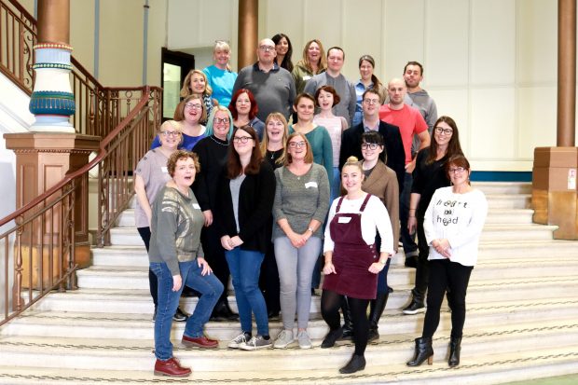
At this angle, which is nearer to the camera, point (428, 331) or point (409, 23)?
point (428, 331)

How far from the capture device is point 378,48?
9.39 meters

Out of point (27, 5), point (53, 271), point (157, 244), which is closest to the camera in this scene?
point (157, 244)

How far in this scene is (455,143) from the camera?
4.34m

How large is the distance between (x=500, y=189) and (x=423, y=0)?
3274mm

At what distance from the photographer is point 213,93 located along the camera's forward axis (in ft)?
17.9

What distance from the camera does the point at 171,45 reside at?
1058 centimetres

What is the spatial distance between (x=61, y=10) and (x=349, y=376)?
11.7 feet

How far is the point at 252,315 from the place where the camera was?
460 centimetres

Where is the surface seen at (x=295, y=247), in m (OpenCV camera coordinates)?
(0.04, 0.35, 4.11)

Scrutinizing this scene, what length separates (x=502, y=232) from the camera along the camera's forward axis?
6.46 meters

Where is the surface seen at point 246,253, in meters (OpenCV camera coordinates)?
(-0.27, 0.38, 4.07)

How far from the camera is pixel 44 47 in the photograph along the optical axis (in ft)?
16.5

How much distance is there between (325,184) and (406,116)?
127 centimetres

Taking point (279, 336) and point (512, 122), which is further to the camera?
point (512, 122)

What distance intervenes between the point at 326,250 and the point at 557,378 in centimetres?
192

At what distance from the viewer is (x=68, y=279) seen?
496cm

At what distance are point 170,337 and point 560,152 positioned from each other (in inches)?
186

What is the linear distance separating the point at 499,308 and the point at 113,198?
3304 mm

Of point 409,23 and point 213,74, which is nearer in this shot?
point 213,74

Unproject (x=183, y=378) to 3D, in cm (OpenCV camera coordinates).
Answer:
(-64, 113, 393)

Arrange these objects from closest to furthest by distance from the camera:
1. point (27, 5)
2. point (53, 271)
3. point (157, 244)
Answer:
1. point (157, 244)
2. point (53, 271)
3. point (27, 5)

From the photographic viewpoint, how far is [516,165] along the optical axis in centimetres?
880
